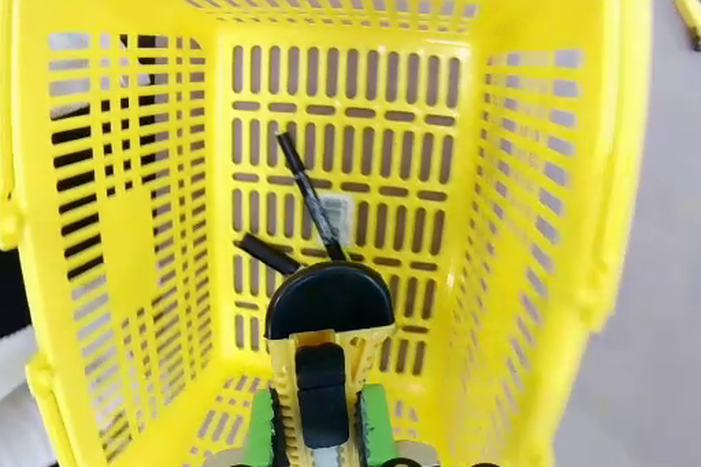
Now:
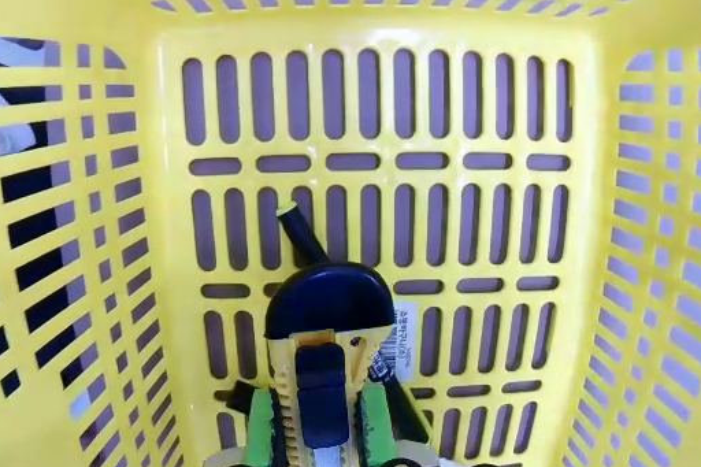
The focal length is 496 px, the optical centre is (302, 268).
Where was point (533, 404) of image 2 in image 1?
[432, 281]
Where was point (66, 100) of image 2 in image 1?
[169, 64]
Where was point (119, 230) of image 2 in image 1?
[190, 132]
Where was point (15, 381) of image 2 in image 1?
[129, 185]
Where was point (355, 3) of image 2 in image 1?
[322, 24]
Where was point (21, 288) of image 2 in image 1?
[139, 145]
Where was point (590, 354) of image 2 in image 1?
[465, 250]
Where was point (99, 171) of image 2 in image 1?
[182, 100]
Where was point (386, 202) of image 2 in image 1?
[338, 134]
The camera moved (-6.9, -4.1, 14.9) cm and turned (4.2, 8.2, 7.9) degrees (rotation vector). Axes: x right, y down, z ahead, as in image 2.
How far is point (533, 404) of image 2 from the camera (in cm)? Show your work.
In image 1: (432, 281)
Lens distortion: too large to triangulate
Depth by eye ~ 22.6 cm
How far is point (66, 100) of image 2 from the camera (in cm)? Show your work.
In image 1: (169, 64)
Lens distortion: too large to triangulate
Depth by eye ~ 13.1 cm
